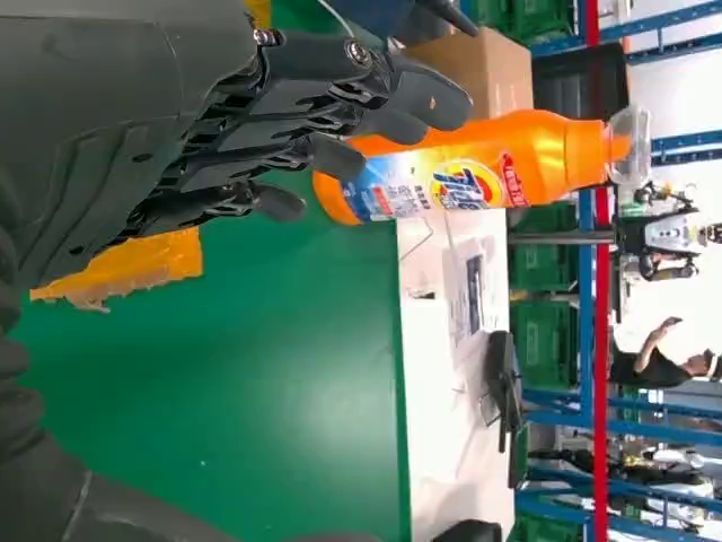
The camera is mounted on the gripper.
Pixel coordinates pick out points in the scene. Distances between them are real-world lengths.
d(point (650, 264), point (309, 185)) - 2.174 meters
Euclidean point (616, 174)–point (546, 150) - 0.042 meters
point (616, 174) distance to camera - 0.272 meters
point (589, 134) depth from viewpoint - 0.268 meters
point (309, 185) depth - 0.344 meters
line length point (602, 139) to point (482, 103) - 0.162 meters
